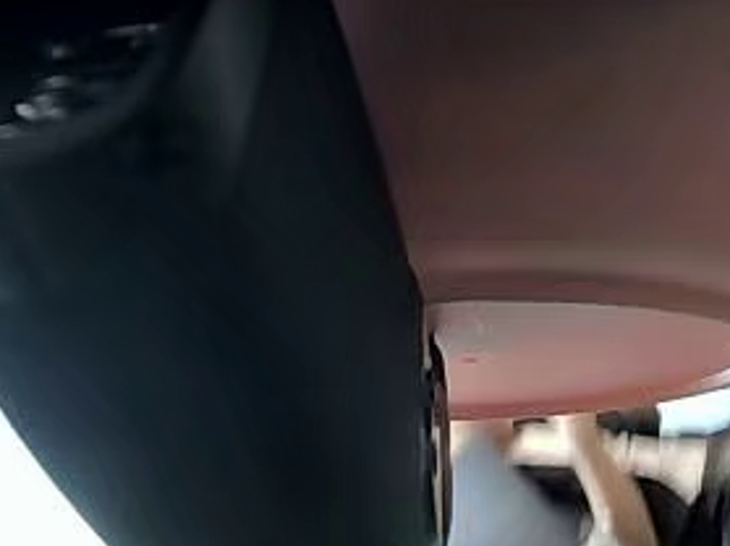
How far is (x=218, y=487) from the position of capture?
0.232 feet

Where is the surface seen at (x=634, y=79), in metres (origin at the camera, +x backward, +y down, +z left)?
(-0.078, -0.020, -0.028)

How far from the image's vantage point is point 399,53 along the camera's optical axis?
7.8 centimetres

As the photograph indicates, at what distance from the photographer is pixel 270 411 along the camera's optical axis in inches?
2.61

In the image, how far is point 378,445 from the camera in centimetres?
7.4

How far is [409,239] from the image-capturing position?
0.08 meters

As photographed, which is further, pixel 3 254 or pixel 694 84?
pixel 694 84

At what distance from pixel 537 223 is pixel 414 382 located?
0.02 metres

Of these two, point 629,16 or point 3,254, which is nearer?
point 3,254

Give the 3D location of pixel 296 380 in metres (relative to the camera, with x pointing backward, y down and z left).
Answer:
(-0.065, 0.008, 0.005)

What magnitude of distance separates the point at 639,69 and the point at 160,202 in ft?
0.16

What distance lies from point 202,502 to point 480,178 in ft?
0.12

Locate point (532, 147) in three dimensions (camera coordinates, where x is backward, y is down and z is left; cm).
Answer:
(-7.9, -1.3, -1.7)

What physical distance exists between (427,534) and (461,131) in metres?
0.04

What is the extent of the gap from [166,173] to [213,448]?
0.081ft

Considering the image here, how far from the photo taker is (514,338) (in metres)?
0.15

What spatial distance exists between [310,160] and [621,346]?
0.10 m

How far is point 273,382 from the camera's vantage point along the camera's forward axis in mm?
65

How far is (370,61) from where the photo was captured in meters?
0.08

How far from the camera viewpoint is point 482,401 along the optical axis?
206 mm
